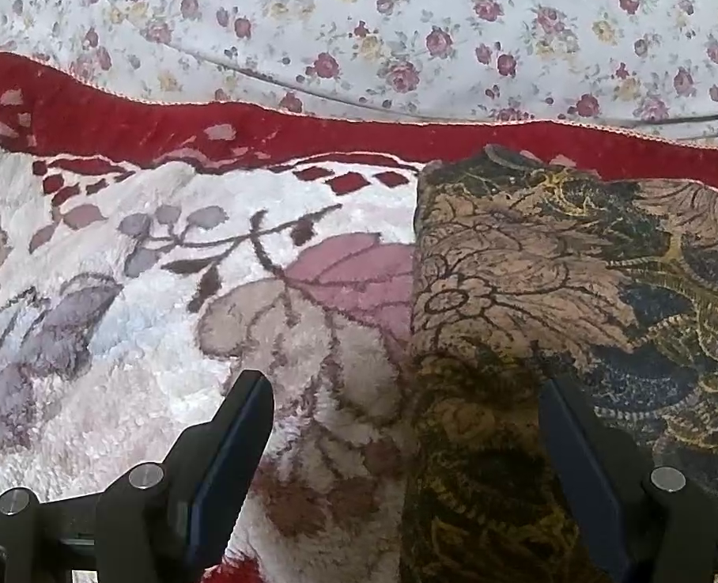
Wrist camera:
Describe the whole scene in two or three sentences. A fuzzy white blanket with a red border and a flower pattern is spread out, with a dark patterned fabric item lying on its right side. Behind them is a white cloth printed with small pink, red and yellow flowers. Two black gripper fingers reach in from the bottom corners.
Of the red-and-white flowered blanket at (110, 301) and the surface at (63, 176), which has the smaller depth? red-and-white flowered blanket at (110, 301)
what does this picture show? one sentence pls A wrist-camera view of an open black gripper over several floral-patterned fabrics, including a plush red-edged blanket and a darker cloth item.
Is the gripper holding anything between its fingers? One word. No
